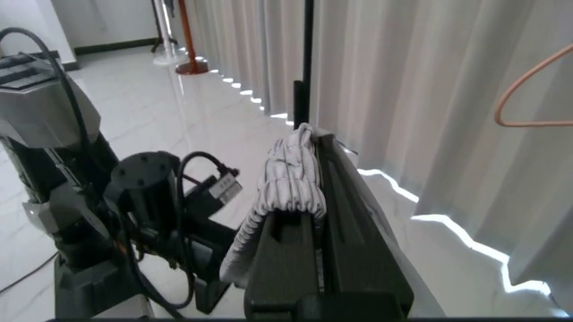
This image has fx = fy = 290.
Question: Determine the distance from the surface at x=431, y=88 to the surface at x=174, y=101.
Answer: 205.5 centimeters.

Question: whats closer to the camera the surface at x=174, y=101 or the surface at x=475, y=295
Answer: The surface at x=475, y=295.

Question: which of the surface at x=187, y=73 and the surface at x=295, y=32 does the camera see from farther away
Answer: The surface at x=187, y=73.

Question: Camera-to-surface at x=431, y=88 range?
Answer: 118.0 centimeters.

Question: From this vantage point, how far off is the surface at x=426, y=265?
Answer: 114.4 centimeters.

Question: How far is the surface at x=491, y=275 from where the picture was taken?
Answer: 110.0 centimeters.

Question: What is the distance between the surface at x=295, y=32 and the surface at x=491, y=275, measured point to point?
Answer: 152.1 centimeters.

